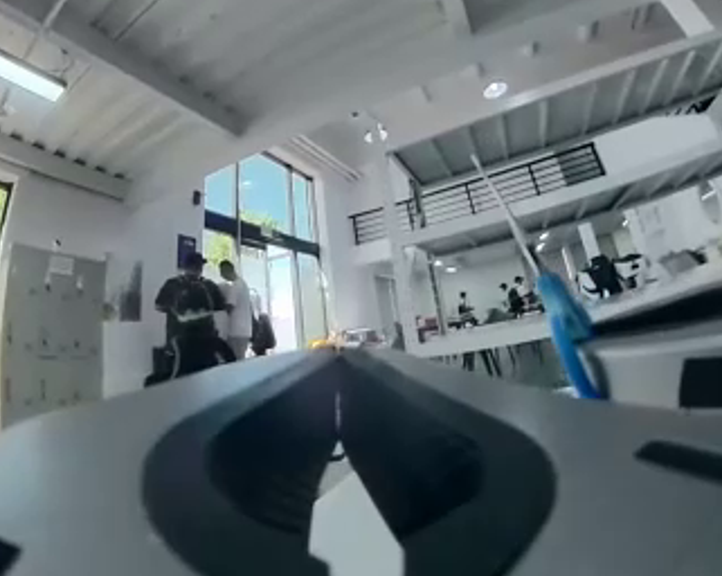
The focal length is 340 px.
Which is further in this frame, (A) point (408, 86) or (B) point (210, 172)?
(B) point (210, 172)

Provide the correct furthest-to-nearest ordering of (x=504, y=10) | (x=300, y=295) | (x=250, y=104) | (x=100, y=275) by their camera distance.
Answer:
(x=300, y=295), (x=100, y=275), (x=250, y=104), (x=504, y=10)

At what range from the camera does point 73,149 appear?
2566 mm

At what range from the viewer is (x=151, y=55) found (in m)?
1.669

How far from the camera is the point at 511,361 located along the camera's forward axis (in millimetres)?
4554

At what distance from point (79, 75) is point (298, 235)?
5.629 meters

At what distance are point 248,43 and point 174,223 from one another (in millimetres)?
3088

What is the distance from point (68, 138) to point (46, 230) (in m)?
0.998

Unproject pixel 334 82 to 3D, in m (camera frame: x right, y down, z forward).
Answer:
(-0.192, -1.484, 2.152)

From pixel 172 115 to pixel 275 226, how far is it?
419.8 cm

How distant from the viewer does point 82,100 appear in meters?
1.931

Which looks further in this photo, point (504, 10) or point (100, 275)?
point (100, 275)

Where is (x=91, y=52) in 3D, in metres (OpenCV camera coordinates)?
(-1.626, -1.270, 1.329)

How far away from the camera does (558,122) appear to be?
138.0 cm

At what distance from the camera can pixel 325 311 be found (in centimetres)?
784.1

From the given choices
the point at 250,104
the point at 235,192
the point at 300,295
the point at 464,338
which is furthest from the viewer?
the point at 300,295

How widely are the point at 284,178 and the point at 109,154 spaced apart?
446.3cm

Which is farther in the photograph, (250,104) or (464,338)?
(250,104)

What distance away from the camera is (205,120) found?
2232 millimetres

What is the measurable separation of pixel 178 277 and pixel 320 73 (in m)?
2.436

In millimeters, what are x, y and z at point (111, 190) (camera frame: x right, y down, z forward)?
(-2864, -954, 3224)

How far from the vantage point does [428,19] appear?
175.0 cm

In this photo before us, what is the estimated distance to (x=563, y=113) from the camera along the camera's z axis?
1.302 meters
